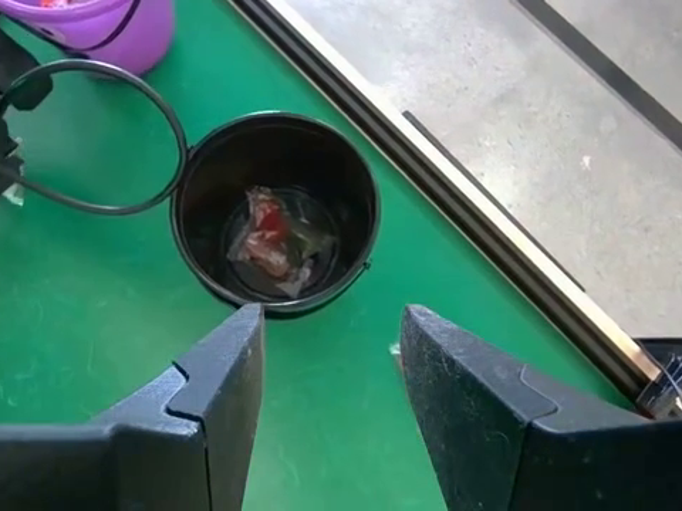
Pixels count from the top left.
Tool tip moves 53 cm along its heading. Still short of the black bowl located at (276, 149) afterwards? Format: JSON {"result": false}
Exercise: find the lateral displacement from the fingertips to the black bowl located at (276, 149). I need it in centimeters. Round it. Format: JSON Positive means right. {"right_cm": -3}
